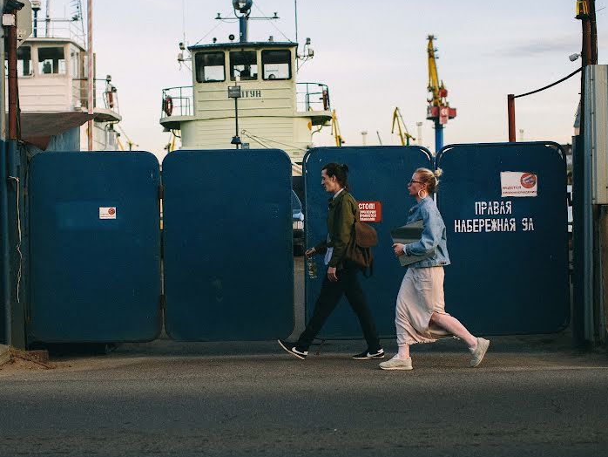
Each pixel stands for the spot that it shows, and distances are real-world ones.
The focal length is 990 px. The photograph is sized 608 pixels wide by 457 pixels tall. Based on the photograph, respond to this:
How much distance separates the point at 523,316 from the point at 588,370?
2.06m

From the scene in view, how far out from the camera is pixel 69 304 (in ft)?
34.9

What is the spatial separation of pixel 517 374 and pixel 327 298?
2096mm

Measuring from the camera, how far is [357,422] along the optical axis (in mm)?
6843

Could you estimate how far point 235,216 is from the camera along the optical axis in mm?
10500

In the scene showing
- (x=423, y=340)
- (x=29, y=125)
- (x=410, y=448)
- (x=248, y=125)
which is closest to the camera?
(x=410, y=448)

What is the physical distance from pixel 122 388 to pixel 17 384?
980 mm

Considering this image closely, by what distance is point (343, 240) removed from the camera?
9.51m

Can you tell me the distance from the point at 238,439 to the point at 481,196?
17.0 ft

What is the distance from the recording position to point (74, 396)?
310 inches

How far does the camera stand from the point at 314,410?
285 inches

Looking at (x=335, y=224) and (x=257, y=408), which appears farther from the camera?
(x=335, y=224)

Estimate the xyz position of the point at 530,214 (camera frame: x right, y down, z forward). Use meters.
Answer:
(2.45, -0.15, 10.77)

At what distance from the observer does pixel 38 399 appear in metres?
7.77

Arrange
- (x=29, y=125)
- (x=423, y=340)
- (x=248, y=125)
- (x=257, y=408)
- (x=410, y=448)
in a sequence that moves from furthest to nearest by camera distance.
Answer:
(x=248, y=125), (x=29, y=125), (x=423, y=340), (x=257, y=408), (x=410, y=448)

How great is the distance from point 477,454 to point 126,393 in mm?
3198

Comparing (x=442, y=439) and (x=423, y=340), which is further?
(x=423, y=340)

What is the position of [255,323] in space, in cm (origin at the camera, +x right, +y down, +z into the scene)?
(-52, 101, 1057)

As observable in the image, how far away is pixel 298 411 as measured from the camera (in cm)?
721

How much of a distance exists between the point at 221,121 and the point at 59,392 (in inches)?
1262

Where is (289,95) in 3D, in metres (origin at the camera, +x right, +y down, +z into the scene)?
(-0.57, -5.22, 38.97)

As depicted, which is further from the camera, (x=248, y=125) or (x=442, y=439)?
(x=248, y=125)

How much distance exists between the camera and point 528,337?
1207cm
